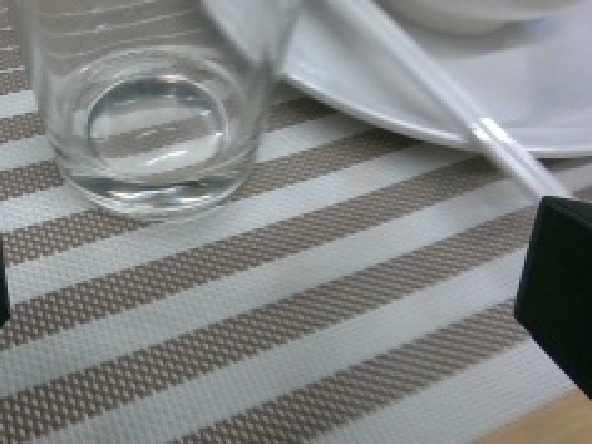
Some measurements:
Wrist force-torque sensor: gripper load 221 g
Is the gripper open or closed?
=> Open.
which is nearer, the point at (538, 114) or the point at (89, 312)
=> the point at (89, 312)
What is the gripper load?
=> The gripper load is 221 g.
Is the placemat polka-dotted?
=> No, the placemat is striped.
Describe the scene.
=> A clear glass stands on a woven placemat with brown and pale stripes. To its right is a white plate holding part of a white dish, with a slim pale utensil lying across the plate's edge. Black gripper fingers show at both sides, and a bit of wood-coloured surface is visible at the bottom right.
